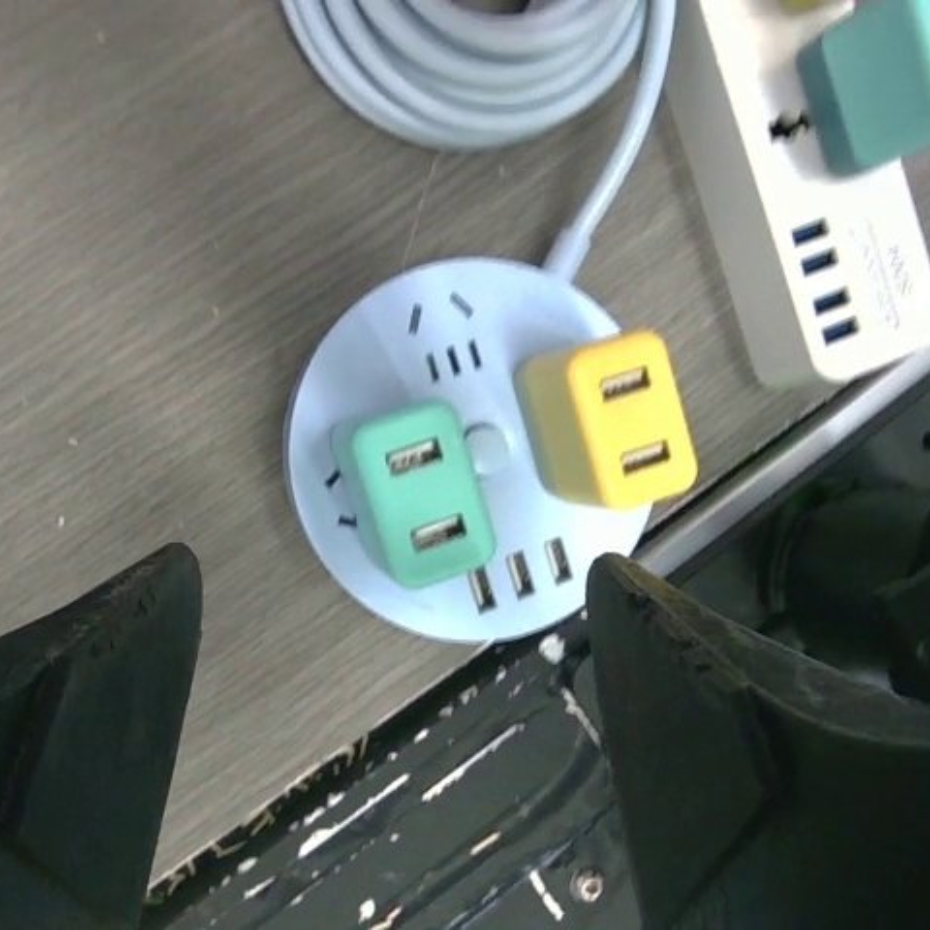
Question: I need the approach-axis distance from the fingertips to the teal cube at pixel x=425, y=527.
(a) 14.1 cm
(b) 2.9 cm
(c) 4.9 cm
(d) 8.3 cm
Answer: (b) 2.9 cm

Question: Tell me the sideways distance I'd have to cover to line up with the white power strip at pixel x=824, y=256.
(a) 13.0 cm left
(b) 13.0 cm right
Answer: (b) 13.0 cm right

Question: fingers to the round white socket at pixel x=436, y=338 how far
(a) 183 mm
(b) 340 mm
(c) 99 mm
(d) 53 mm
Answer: (c) 99 mm

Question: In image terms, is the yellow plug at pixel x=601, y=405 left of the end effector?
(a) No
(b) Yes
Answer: (a) No

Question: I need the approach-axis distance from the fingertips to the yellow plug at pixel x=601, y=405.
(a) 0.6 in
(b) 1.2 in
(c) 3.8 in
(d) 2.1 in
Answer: (d) 2.1 in

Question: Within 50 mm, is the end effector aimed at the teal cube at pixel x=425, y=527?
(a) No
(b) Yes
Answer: (b) Yes

